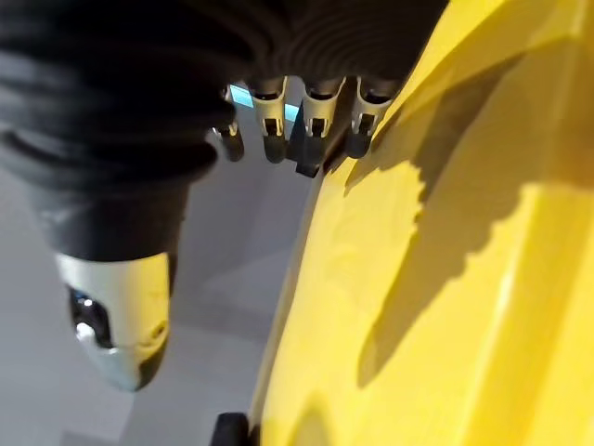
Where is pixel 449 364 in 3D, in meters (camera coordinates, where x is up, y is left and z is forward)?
(-0.039, -0.051, 0.090)

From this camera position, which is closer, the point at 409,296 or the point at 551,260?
the point at 551,260

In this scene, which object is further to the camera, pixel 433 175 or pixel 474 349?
pixel 433 175

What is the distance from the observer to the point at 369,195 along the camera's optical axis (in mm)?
197

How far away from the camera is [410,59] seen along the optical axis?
0.277ft

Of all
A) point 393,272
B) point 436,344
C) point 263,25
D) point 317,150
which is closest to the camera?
point 263,25

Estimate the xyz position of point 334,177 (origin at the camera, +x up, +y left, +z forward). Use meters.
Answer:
(0.058, -0.050, 0.281)

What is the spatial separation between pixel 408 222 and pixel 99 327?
0.128 meters

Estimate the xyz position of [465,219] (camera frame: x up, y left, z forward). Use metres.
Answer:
(0.006, -0.065, 0.105)

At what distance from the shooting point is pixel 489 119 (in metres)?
0.106

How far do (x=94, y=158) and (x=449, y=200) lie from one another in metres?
0.116

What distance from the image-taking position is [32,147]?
5.2 centimetres

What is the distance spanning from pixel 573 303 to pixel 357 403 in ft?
0.296

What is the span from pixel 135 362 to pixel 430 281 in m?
0.104

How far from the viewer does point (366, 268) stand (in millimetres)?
172

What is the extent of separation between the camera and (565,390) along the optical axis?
0.069 metres

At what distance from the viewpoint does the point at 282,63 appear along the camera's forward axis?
0.252ft

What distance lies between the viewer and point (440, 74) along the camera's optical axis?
15.2cm

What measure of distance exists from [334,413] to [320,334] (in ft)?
0.192

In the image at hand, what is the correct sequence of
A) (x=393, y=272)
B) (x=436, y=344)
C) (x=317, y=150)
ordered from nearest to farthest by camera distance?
1. (x=436, y=344)
2. (x=393, y=272)
3. (x=317, y=150)

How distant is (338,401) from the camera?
14.8 cm

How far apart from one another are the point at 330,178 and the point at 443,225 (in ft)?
0.619
